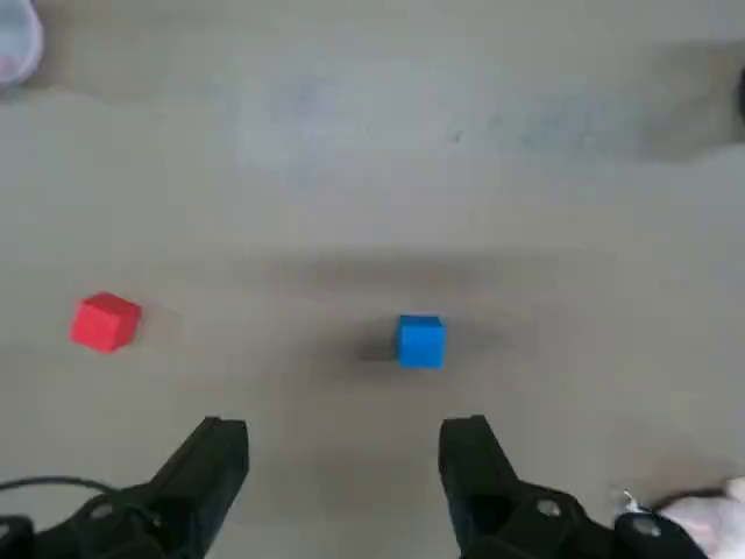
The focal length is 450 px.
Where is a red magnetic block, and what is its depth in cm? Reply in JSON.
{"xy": [104, 323], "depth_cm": 36.0}
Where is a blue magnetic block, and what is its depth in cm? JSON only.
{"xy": [421, 341], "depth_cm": 37.0}
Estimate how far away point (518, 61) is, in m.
0.356
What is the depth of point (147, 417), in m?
0.416
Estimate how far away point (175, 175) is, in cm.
37.1
